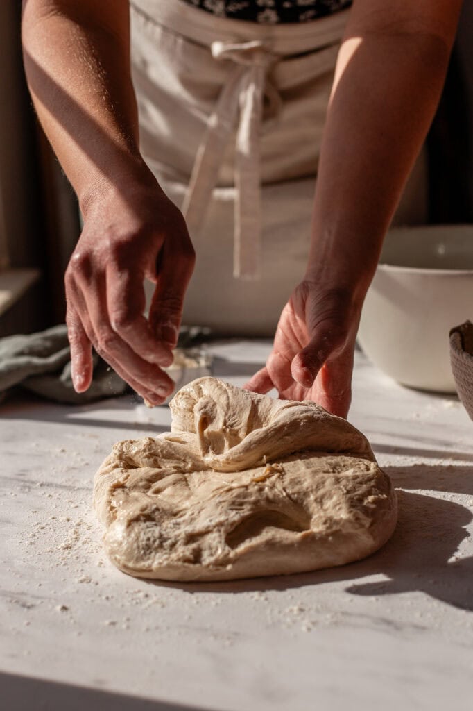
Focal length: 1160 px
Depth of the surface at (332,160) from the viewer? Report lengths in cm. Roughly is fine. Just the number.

120

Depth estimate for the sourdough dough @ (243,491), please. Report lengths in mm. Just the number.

1008

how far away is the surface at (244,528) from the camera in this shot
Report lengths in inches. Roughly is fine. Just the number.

39

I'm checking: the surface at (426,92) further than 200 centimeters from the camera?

No

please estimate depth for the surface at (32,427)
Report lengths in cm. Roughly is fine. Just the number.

132

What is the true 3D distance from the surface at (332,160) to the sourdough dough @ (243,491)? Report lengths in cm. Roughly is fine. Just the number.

38

